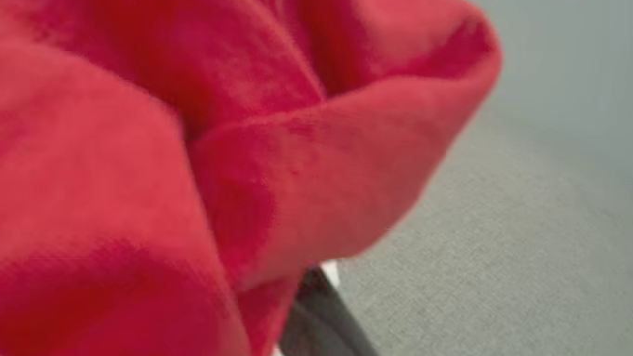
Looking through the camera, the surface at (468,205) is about 44 centimetres away.
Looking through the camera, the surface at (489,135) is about 66 centimetres away.
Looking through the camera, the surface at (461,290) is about 32 centimetres away.
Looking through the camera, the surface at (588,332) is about 35 centimetres away.
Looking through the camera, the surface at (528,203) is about 50 centimetres away.
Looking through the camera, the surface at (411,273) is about 31 centimetres away.
